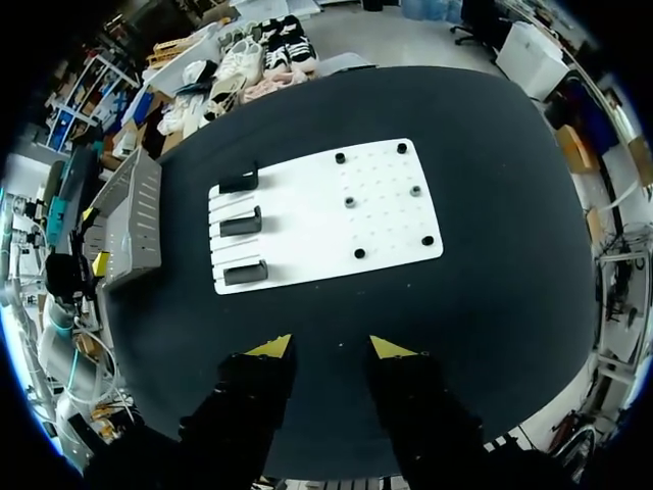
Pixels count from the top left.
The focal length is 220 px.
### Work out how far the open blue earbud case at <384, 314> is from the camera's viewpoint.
not in view

### For this image, determine the depth of the plate at <327, 214>.
about 252 mm

